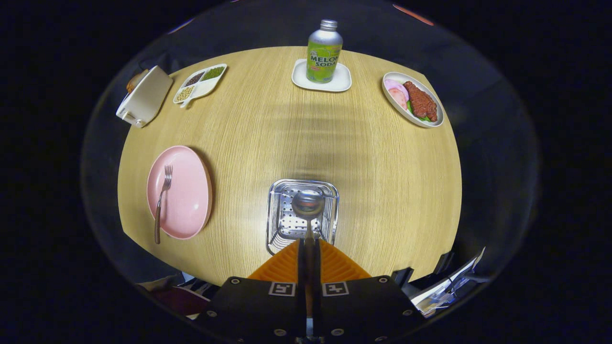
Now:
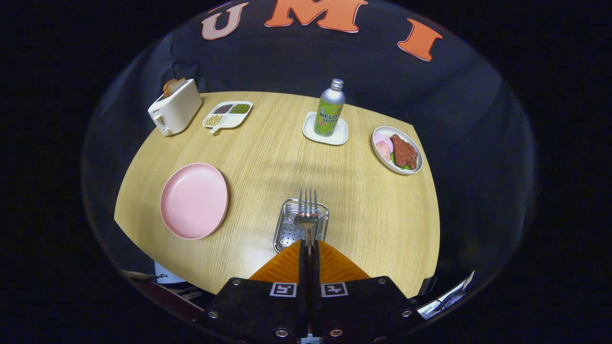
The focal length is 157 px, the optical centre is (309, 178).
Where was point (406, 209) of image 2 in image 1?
[429, 172]
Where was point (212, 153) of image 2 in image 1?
[186, 130]
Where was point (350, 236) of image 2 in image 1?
[365, 208]
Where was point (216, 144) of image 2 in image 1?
[190, 118]
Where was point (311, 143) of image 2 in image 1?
[305, 92]
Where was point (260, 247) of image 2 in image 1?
[260, 234]
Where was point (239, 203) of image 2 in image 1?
[225, 184]
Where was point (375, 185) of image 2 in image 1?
[392, 141]
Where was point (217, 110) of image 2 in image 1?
[188, 82]
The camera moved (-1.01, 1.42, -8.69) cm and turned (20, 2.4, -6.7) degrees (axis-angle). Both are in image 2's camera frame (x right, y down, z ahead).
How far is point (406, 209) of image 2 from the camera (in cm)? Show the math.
In image 1: (429, 172)
Lens distortion: too large to triangulate
Estimated depth ≈ 35.2 cm
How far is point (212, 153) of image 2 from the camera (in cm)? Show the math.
In image 1: (186, 130)
Lens distortion: too large to triangulate
Estimated depth ≈ 37.1 cm
